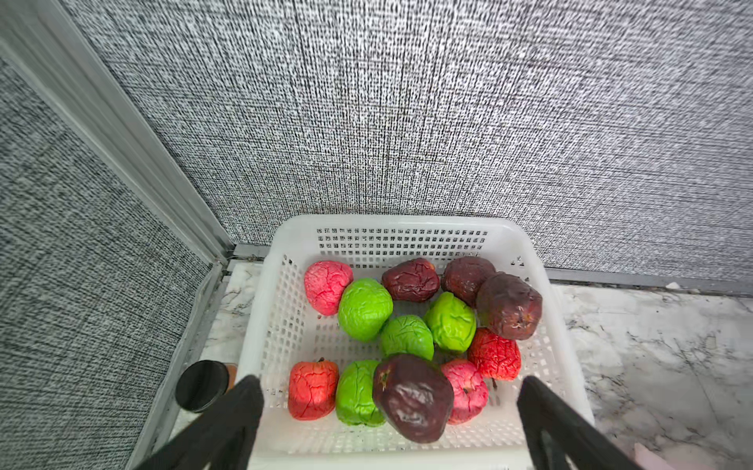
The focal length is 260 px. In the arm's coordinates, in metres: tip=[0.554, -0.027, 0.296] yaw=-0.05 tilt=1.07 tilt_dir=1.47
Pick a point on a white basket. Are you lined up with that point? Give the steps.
White basket: pixel (291, 335)
Where the gripper would land if lowered straight down: (368, 416)
Offset right in the picture ≈ -0.099 m
Offset up in the picture ≈ 0.082 m
Picture right, in the arm's axes = (cos(yaw), sin(yaw)) = (cos(-0.05), sin(-0.05)) = (0.999, -0.050)
Picture up, in the arm's axes = (-sin(yaw), cos(yaw)) = (0.050, 0.999)
Move = offset right * picture right + offset up * picture up = -0.099 * (0.999, -0.050) + 0.082 * (0.050, 0.999) = (-0.095, 0.087) m
Target = tip + move = (0.554, -0.027) + (-0.095, 0.087) = (0.459, 0.060) m
Length of the move = sqrt((-0.095)^2 + 0.087^2) = 0.129 m
Lined up (within 0.02 m)? 0.129 >= 0.02, so no
